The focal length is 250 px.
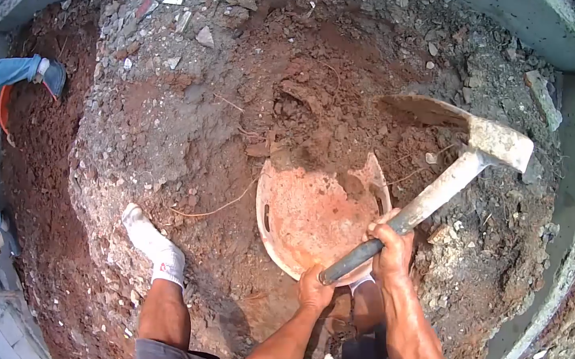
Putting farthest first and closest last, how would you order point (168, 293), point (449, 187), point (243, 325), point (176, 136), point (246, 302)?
point (246, 302), point (243, 325), point (176, 136), point (168, 293), point (449, 187)

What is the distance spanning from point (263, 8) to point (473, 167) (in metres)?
0.55

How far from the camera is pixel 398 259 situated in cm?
33.2

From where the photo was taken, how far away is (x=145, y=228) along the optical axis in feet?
1.76

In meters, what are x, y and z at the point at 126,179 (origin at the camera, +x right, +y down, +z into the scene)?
(-0.411, -0.002, 0.531)

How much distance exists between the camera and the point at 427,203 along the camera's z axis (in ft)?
0.98

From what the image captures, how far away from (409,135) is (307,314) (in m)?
0.54

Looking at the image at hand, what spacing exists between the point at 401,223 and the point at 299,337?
0.867 feet

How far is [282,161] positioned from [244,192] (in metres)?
0.16

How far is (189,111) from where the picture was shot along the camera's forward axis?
0.52 meters

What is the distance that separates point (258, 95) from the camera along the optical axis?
2.094 ft

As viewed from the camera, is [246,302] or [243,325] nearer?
[243,325]

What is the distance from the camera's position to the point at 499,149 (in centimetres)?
19.4

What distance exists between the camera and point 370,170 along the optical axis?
0.75 meters

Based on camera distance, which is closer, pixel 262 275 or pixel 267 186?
pixel 267 186

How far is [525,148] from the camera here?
17.0 centimetres

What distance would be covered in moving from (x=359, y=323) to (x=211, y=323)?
1.606 ft

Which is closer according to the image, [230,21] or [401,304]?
[401,304]

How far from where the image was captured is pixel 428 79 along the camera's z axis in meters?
0.55

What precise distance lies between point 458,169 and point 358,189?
0.34 metres

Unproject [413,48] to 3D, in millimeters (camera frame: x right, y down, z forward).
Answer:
(305, -335, 495)

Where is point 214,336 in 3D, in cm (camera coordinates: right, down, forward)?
(-25.3, 51.0, 66.7)

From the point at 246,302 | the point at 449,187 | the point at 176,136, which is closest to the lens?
the point at 449,187
